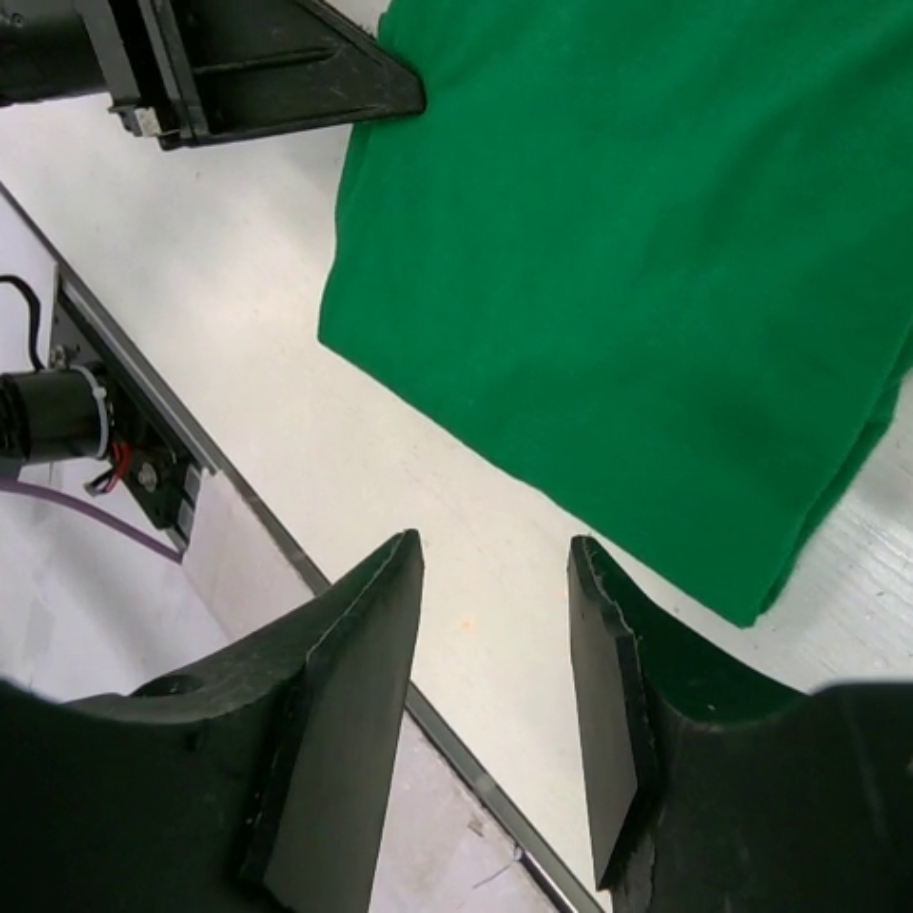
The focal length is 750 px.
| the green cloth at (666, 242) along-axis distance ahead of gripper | 11.2 cm |
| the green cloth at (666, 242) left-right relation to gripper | right |
